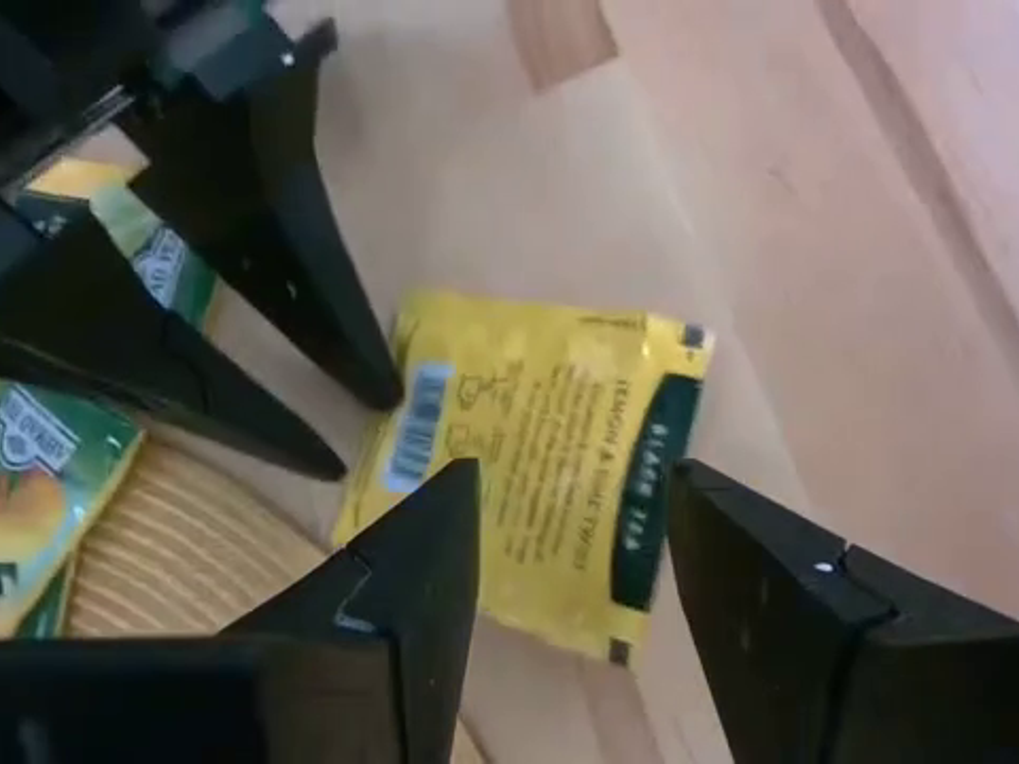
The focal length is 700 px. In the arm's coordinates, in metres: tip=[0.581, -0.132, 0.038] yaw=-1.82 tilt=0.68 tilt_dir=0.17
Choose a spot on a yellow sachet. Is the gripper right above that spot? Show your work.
Yellow sachet: pixel (550, 389)
Going straight down, the gripper lands at: (614, 508)
Offset right in the image ≈ -0.012 m
Offset up in the image ≈ 0.025 m
Image right, in the arm's axes = (cos(yaw), sin(yaw)) = (cos(-1.82), sin(-1.82)) = (-0.247, -0.969)
Image up, in the arm's axes = (-sin(yaw), cos(yaw)) = (0.969, -0.247)
Move = offset right × image right + offset up × image up = -0.012 × (-0.247, -0.969) + 0.025 × (0.969, -0.247) = (0.027, 0.005) m
New position = tip + move = (0.581, -0.132) + (0.027, 0.005) = (0.608, -0.127) m
Length of the move = √(0.027² + 0.005²) = 0.027 m
Lined up (within 0.02 m)? 0.027 ≥ 0.02, so no
